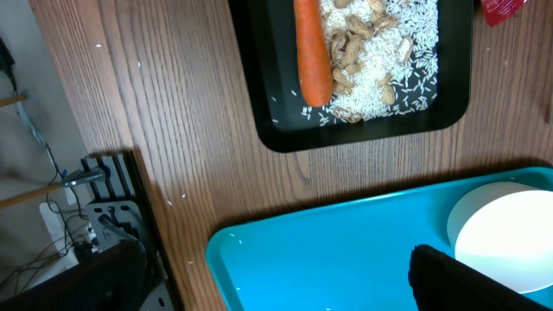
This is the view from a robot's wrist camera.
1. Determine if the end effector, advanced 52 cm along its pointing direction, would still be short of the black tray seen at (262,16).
No
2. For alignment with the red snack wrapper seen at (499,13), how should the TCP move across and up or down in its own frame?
Right 17.7 cm; up 7.7 cm
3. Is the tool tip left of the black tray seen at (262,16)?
No
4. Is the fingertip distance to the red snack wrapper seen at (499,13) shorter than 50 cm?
Yes
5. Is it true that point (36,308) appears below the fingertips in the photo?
Yes
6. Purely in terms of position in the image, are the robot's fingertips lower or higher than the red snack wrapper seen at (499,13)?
Lower
